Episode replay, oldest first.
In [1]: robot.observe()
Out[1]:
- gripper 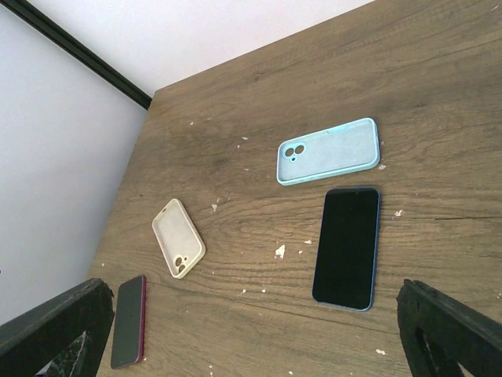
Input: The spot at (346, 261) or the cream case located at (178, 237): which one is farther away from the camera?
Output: The cream case located at (178, 237)
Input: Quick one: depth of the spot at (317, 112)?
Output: 49.4 centimetres
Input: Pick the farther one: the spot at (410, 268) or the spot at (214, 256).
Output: The spot at (214, 256)
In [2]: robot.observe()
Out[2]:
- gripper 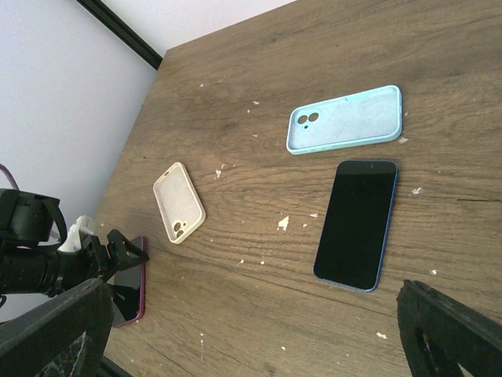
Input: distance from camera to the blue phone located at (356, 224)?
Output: 34.0 centimetres
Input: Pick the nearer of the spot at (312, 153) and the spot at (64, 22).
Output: The spot at (312, 153)
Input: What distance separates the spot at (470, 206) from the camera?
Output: 29.2 centimetres
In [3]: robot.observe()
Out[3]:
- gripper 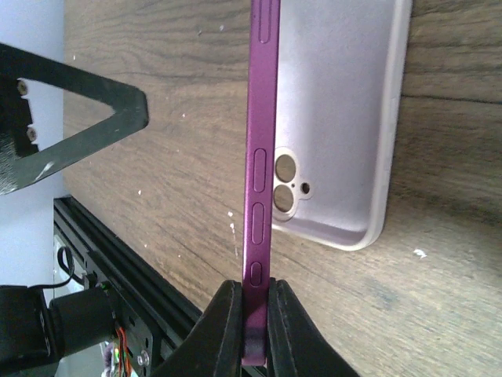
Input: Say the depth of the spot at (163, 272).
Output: 29.0 centimetres
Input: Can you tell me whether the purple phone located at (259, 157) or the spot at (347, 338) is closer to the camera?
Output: The purple phone located at (259, 157)
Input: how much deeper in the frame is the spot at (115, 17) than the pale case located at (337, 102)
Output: 17.5 centimetres
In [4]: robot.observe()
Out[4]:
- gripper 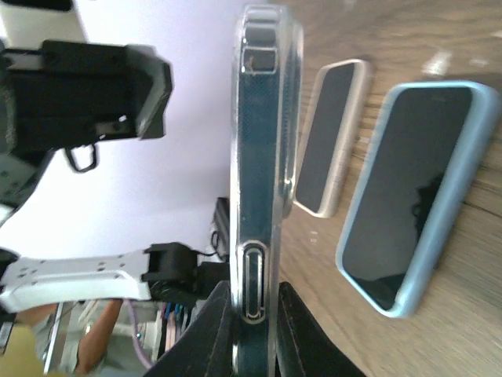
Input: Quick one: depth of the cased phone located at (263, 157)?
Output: 6.1 centimetres
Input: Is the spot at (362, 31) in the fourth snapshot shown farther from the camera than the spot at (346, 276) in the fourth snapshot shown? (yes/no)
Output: Yes
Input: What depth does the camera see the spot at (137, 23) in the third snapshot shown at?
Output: 29.5 centimetres
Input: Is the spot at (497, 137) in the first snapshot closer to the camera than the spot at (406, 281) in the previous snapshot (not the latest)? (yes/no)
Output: No
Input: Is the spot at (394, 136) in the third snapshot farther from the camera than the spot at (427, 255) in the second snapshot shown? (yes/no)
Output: No
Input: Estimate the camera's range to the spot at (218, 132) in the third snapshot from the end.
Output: 55.9 centimetres
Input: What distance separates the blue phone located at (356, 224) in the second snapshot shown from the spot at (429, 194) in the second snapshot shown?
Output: 8.0 centimetres
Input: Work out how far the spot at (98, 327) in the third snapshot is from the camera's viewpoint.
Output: 32.8 centimetres
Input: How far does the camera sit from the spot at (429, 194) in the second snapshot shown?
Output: 31.7 centimetres
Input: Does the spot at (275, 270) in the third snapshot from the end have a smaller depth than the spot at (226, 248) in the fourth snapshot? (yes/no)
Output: Yes
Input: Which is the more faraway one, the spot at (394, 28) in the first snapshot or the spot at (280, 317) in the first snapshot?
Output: The spot at (394, 28) in the first snapshot
